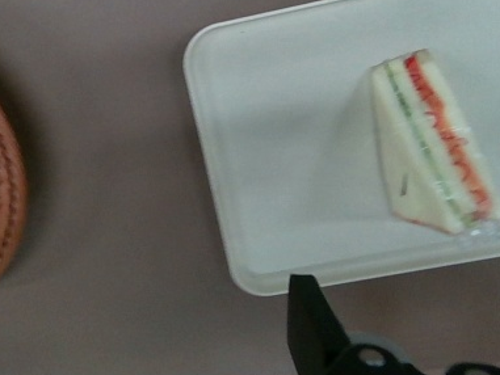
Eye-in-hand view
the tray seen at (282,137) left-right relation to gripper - right
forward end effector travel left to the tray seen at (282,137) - 29.0 cm
